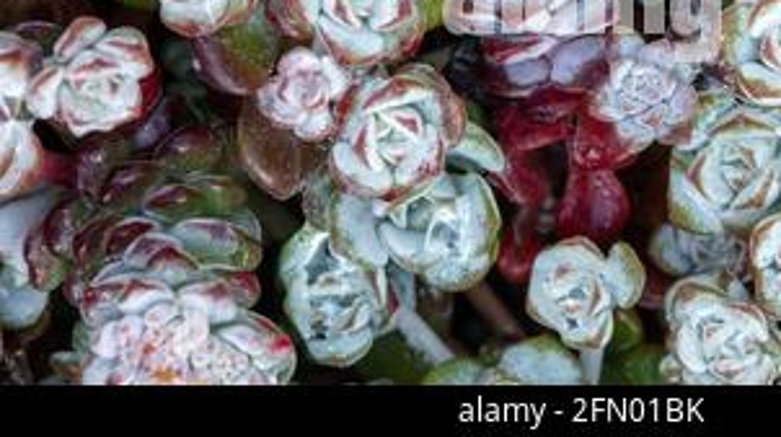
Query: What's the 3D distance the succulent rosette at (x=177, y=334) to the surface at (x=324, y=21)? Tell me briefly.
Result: Estimated: 38 millimeters.
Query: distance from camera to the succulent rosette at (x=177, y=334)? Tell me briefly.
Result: Roughly 325 millimeters.
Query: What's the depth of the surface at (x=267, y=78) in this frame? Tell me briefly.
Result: Depth: 336 millimeters.
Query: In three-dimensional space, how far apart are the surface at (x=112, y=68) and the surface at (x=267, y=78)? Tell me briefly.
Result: Looks like 20 millimeters.
